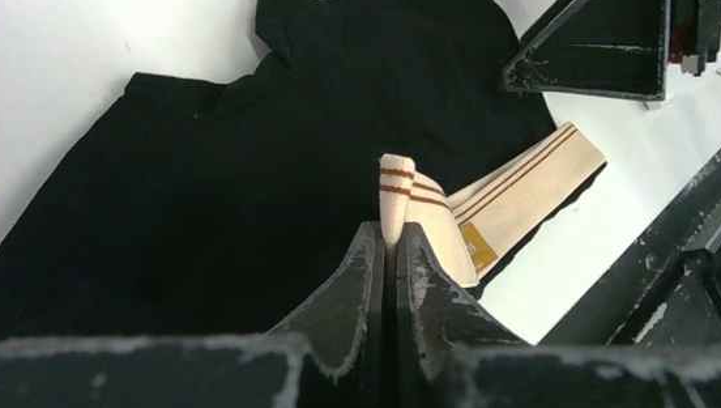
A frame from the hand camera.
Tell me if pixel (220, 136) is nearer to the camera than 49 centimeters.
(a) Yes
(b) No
a
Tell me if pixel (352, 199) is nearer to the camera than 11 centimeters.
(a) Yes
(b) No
b
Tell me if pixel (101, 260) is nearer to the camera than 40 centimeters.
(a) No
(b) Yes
b
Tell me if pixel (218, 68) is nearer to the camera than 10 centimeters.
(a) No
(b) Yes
a
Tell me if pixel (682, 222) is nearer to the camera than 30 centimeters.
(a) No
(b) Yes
a
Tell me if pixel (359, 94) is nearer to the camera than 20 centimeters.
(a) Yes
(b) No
b
